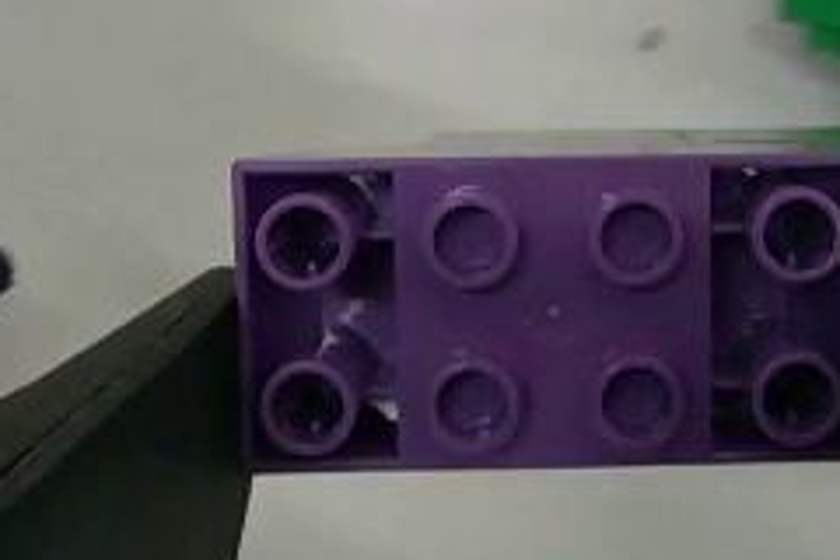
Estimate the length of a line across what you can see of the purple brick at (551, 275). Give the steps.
Real span: about 3.0 cm
Edge pixels: (549, 159), (555, 467)
Span in the image = sqrt((555 - 549)^2 + (467 - 159)^2) = 308 px
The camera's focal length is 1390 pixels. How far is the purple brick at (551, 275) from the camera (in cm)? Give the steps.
Depth = focal length * real span / span in the image = 1390 * 3.0 / 308 = 13.5 cm
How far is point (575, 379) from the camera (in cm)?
13.6
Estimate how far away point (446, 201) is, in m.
0.133
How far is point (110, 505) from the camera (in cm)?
10.1
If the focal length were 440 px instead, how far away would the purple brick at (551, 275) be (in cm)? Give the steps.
Depth = focal length * real span / span in the image = 440 * 3.0 / 308 = 4.3 cm
